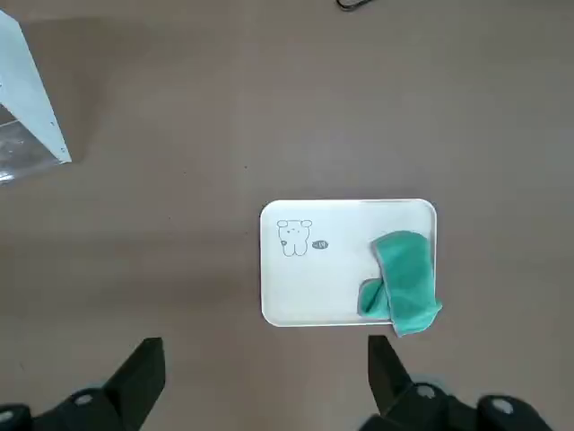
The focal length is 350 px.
What's the depth to the point at (x=13, y=295), in cm? Tell me briefly.

59.0 cm from the camera.

What's the camera depth reading for the point at (x=178, y=312), in cm? Tell me briefly.

I'd estimate 60.3 cm.

How far back from the lens is the point at (x=293, y=315), in cm? Tell me briefly.

Maybe 61.3 cm.

Can you tell how far the point at (x=287, y=369) is from the camera, in cm? Tell me briefly.

Roughly 61.8 cm from the viewpoint.

What's the camera depth reading for the point at (x=93, y=134), in cm? Tell me briefly.

It's 57.9 cm away.

Are the camera and the point at (x=152, y=27) separated by more than 110 cm?

no

Find out if the point at (x=407, y=159) is farther than 130 cm from the camera

no

